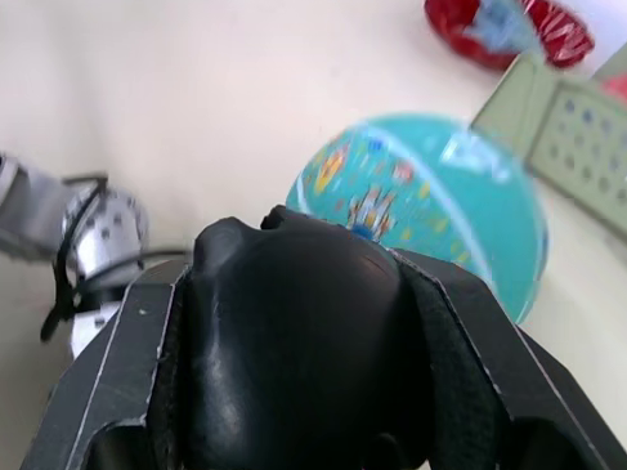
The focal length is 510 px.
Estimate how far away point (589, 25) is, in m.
0.74
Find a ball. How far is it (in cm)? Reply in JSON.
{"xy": [415, 182], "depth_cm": 27.4}
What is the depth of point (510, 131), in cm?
50.8
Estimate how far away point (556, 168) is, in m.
0.48
